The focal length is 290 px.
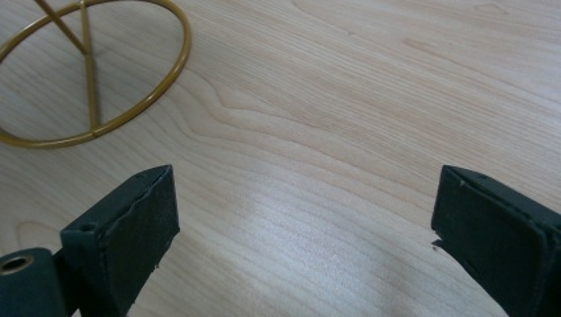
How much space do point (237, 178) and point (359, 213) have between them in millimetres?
64

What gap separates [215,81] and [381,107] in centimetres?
10.7

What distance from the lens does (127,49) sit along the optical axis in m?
0.215

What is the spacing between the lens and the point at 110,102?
0.621 feet

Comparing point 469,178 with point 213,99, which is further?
point 213,99

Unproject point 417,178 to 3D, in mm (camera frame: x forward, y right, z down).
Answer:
(144, 69, 10)

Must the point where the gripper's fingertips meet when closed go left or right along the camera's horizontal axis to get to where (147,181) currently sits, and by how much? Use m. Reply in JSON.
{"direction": "left", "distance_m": 0.044}

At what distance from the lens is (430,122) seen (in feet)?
0.525

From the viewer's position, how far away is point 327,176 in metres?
0.149

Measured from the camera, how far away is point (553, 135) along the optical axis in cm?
14.8

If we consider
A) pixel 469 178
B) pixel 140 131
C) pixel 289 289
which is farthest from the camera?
pixel 140 131

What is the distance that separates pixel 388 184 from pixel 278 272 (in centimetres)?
6.9

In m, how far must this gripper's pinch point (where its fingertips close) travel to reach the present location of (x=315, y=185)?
0.037

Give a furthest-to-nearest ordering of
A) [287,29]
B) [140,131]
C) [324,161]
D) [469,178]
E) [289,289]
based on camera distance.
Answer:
[287,29] > [140,131] > [324,161] > [289,289] > [469,178]

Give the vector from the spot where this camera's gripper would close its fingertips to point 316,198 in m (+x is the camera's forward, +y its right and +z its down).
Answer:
(0.031, 0.010, 0.014)

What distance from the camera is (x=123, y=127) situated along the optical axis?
17.7 centimetres

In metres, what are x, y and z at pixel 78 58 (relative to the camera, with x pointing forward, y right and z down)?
(0.215, -0.152, -0.075)

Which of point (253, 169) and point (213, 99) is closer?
point (253, 169)

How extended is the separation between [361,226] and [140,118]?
0.145 metres

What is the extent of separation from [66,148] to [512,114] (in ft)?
0.849

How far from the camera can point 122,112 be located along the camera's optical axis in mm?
184

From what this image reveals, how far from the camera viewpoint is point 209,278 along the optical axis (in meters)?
0.129

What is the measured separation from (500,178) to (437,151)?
0.102 feet

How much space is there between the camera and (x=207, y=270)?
131 millimetres

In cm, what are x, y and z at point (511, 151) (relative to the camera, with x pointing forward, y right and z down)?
(14.6, 11.9, -0.4)

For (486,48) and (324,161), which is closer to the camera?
(324,161)

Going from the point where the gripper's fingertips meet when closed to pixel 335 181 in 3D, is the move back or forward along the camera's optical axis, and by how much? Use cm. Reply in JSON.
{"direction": "forward", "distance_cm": 3.5}
